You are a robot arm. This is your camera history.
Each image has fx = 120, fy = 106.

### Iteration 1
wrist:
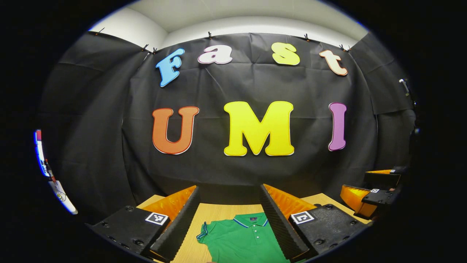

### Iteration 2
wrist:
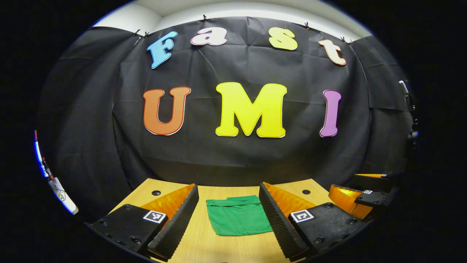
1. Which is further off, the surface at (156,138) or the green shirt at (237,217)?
It would be the surface at (156,138).
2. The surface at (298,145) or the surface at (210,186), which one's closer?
The surface at (298,145) is nearer the lens.
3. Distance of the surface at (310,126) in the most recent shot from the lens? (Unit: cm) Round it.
Roughly 43 cm.
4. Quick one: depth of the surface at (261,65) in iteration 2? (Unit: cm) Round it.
About 41 cm.
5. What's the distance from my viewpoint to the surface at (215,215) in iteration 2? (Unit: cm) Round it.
It's roughly 32 cm from the lens.
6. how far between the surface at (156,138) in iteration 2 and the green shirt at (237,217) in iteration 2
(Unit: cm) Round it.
My estimate is 51 cm.
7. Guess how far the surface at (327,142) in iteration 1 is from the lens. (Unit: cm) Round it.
Somewhere near 51 cm.
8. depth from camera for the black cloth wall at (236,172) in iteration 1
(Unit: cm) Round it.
Its depth is about 52 cm.
